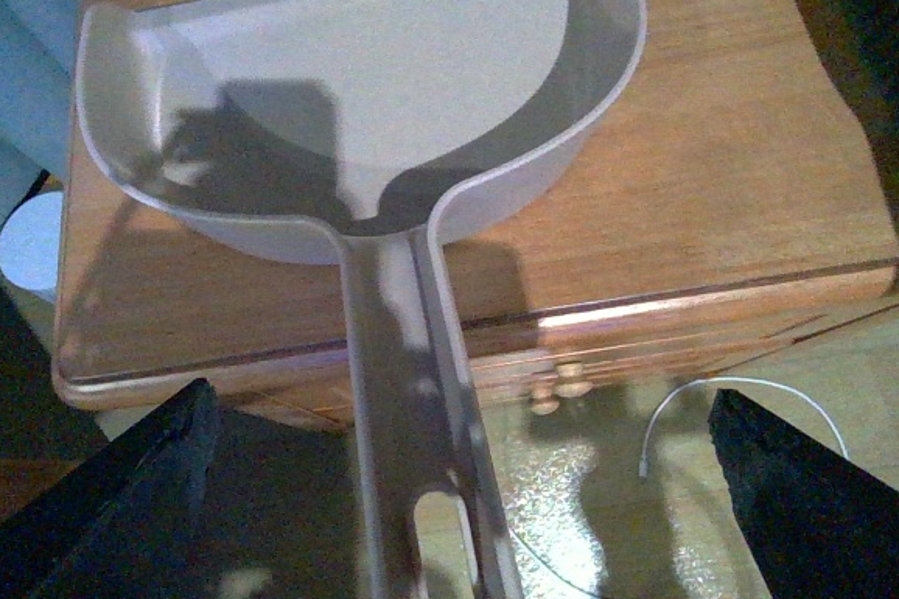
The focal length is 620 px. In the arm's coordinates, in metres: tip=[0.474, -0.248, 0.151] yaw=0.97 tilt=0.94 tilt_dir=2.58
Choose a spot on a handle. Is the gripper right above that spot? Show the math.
Handle: pixel (409, 406)
Going straight down, the gripper lands at: (451, 455)
Error right in the image ≈ -0.010 m
Error up in the image ≈ 0.013 m
Image right, in the arm's axes = (cos(yaw), sin(yaw)) = (cos(0.97), sin(0.97)) = (0.565, 0.825)
Image up, in the arm's axes = (-sin(yaw), cos(yaw)) = (-0.825, 0.565)
Move = error right × image right + error up × image up = -0.010 × (0.565, 0.825) + 0.013 × (-0.825, 0.565) = (-0.016, -0.001) m
Goal = tip + move = (0.474, -0.248) + (-0.016, -0.001) = (0.458, -0.249) m
Length of the move = √((-0.016)² + (-0.001)²) = 0.016 m
Lined up (within 0.02 m)? 0.016 < 0.02, so yes
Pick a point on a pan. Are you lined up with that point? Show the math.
Pan: pixel (378, 66)
Going straight down, the gripper lands at: (451, 455)
Error right in the image ≈ -0.028 m
Error up in the image ≈ 0.179 m
Image right, in the arm's axes = (cos(yaw), sin(yaw)) = (cos(0.97), sin(0.97)) = (0.565, 0.825)
Image up, in the arm's axes = (-sin(yaw), cos(yaw)) = (-0.825, 0.565)
Move = error right × image right + error up × image up = -0.028 × (0.565, 0.825) + 0.179 × (-0.825, 0.565) = (-0.163, 0.078) m
Goal = tip + move = (0.474, -0.248) + (-0.163, 0.078) = (0.311, -0.170) m
Length of the move = √((-0.163)² + 0.078²) = 0.181 m
Lined up (within 0.02 m)? 0.181 ≥ 0.02, so no
